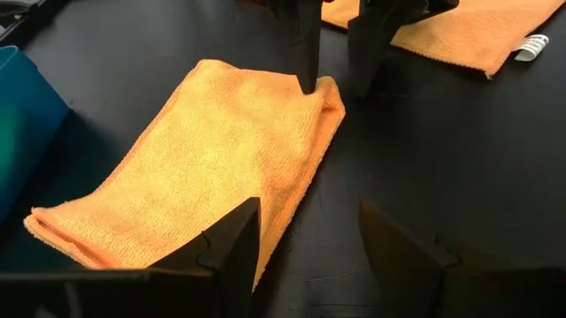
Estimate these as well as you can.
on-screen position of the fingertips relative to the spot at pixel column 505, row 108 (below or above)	below
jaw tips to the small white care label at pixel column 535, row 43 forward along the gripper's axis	12.6 cm
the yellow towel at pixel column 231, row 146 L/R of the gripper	left
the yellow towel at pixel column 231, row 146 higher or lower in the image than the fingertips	higher
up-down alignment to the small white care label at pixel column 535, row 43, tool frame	6.6 cm up
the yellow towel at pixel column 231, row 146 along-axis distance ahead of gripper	10.1 cm
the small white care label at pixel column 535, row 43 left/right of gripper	right
